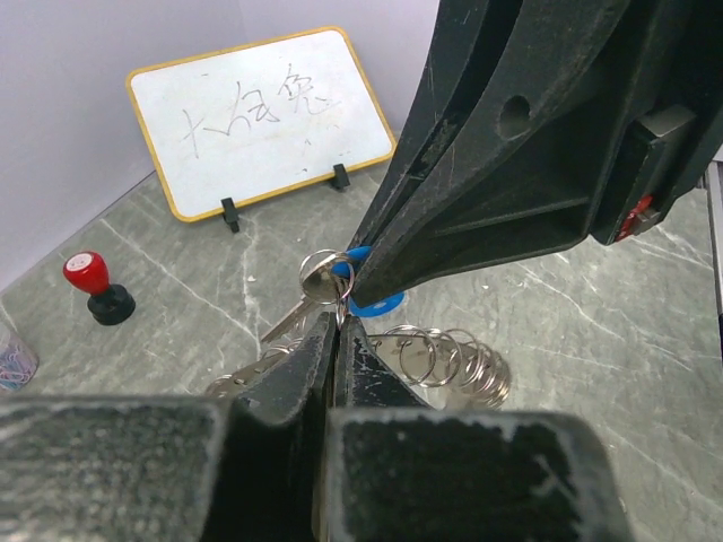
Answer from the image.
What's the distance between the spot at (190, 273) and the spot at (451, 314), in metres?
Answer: 0.293 metres
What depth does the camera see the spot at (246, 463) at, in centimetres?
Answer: 4.9 centimetres
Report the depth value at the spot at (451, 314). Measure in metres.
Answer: 0.438 metres
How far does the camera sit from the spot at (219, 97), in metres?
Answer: 0.563 metres
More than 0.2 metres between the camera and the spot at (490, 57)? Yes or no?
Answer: no
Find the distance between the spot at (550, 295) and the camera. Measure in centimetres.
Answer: 44.6 centimetres
